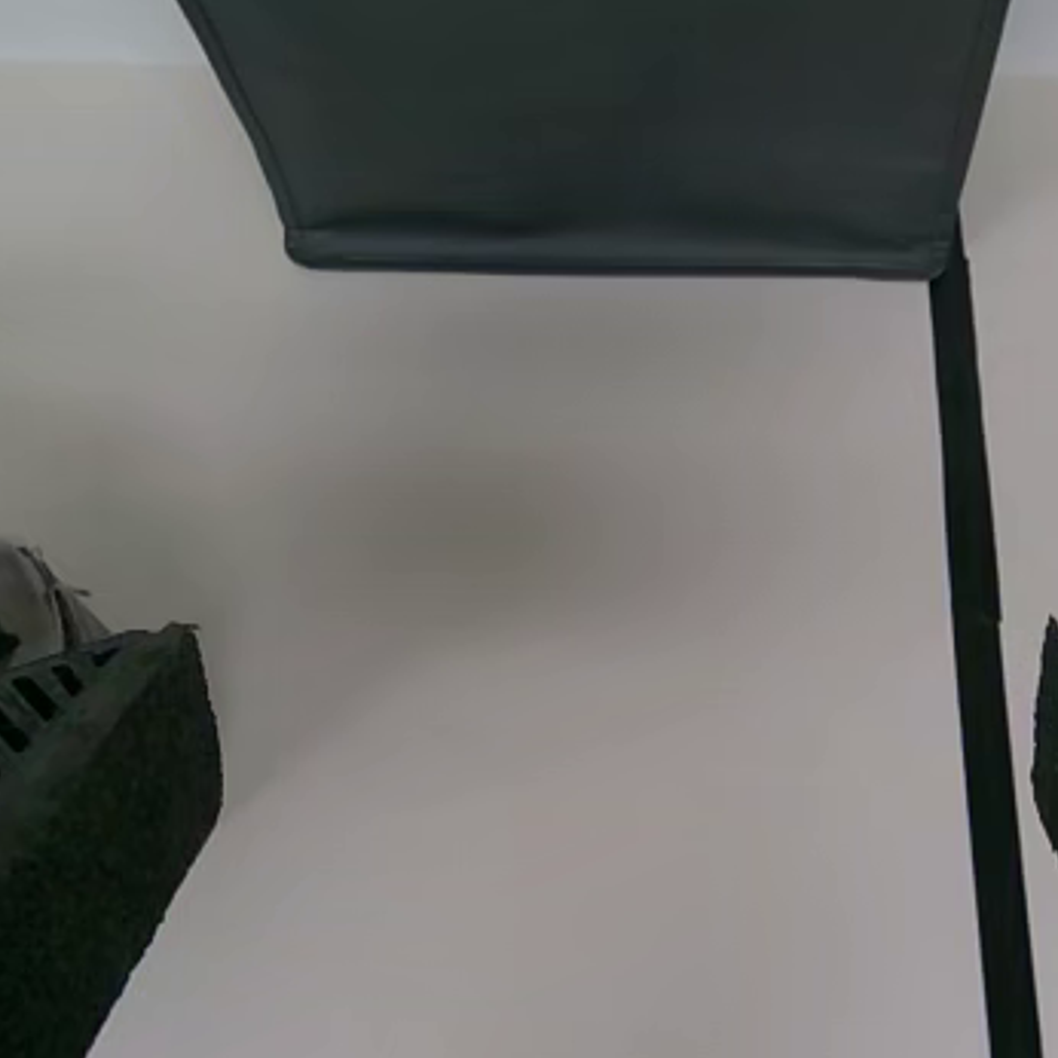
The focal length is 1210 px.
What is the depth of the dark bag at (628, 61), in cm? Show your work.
Physical size ~ 28.7 cm
Opposite edges: (215, 61), (992, 61)
Size in the image = 992 - 215 = 777 px
Depth = focal length * physical size / size in the image = 1210 * 28.7 / 777 = 44.7 cm
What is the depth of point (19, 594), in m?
0.335
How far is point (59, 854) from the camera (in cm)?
8.7
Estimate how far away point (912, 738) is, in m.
0.449
